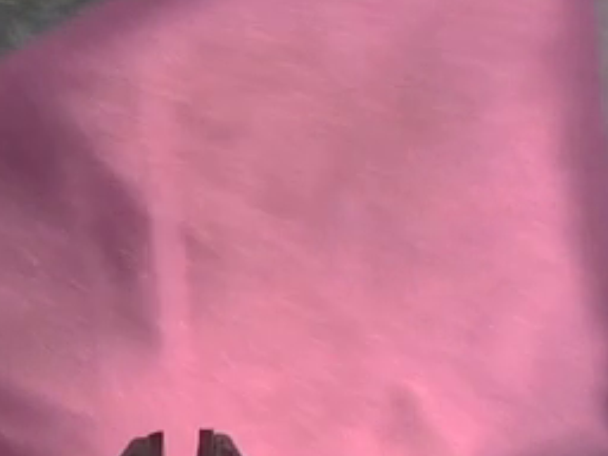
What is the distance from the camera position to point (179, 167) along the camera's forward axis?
0.147 meters

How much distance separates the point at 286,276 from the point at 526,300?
0.054 meters

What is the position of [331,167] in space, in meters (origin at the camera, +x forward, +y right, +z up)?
(0.158, 0.004, 0.010)

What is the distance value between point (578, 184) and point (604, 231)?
0.048 ft

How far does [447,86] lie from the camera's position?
0.159m

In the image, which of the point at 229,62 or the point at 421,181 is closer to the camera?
the point at 229,62

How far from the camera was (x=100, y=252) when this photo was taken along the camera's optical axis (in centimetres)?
15.0

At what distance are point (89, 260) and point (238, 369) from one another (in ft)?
0.128

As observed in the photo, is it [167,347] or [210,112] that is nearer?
[210,112]

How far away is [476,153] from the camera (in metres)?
0.168

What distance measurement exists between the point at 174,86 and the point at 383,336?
6.8cm

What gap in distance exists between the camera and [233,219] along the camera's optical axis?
156 mm

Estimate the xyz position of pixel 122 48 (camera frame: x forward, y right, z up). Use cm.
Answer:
(13.4, -2.6, 2.5)

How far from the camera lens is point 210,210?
15.3 cm

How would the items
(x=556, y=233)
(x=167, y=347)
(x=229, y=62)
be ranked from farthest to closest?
(x=556, y=233) > (x=167, y=347) > (x=229, y=62)

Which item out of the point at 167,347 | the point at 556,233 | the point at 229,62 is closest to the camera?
the point at 229,62

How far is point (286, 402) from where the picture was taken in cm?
18.2

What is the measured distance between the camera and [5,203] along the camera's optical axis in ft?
0.457

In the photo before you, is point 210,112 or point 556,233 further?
point 556,233

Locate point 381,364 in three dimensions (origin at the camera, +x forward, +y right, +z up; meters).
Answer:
(0.186, 0.015, -0.027)

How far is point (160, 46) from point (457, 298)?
0.262ft

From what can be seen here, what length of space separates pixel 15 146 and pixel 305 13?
47 mm

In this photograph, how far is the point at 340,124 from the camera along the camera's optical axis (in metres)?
0.155
